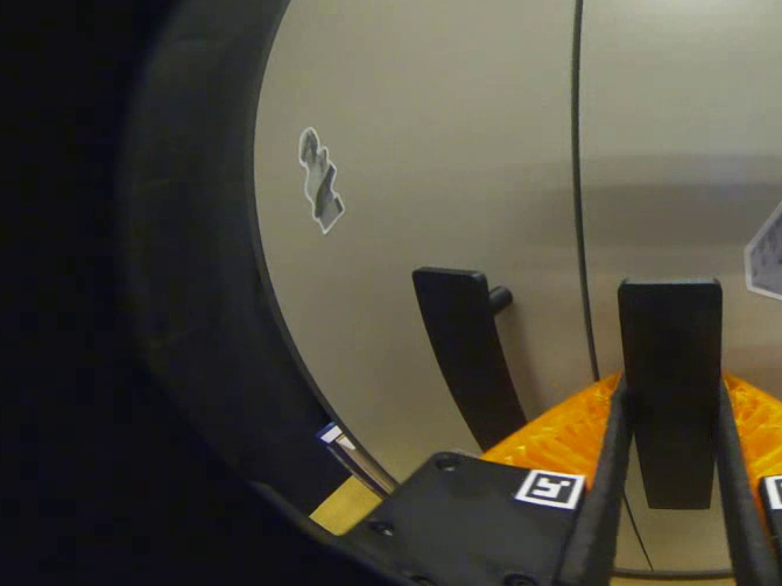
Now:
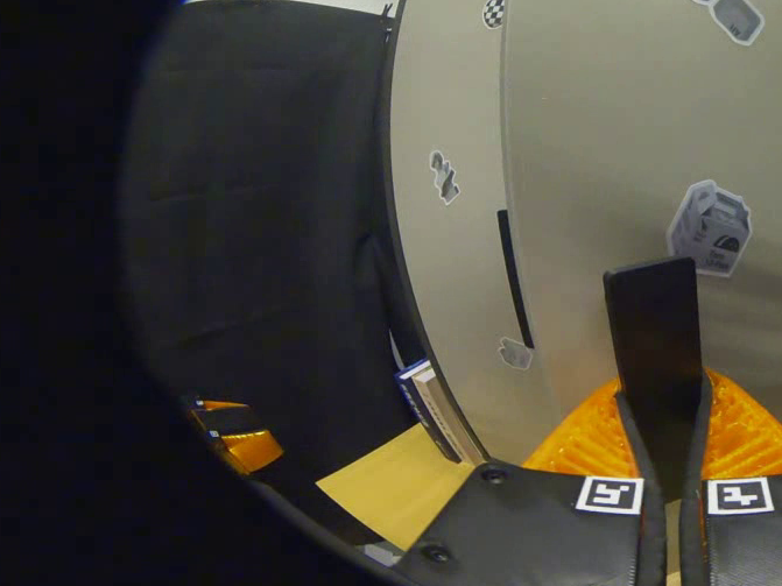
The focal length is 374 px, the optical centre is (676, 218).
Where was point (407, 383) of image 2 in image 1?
[333, 446]
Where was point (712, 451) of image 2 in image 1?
on the gripper
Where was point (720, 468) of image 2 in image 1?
on the gripper
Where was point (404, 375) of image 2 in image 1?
[328, 438]
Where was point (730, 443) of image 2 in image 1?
on the gripper
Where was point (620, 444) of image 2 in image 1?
on the gripper
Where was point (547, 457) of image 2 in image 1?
on the gripper
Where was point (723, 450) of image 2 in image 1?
on the gripper
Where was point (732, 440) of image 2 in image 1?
on the gripper
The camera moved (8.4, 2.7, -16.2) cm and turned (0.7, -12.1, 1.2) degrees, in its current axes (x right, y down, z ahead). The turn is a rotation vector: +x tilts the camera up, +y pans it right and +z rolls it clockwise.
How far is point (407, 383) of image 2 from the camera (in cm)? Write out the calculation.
Same point in image 1: (333, 446)
Lens distortion: too large to triangulate
Depth ≈ 46.9 cm
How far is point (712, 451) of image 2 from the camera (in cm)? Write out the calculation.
Same point in image 1: it moves with the camera, so can't triangulate
Depth ≈ 8.0 cm
